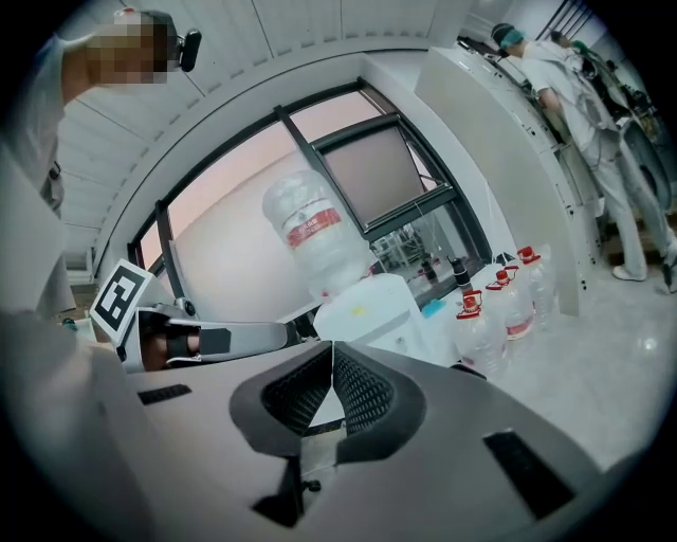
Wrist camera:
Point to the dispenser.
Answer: (370, 310)
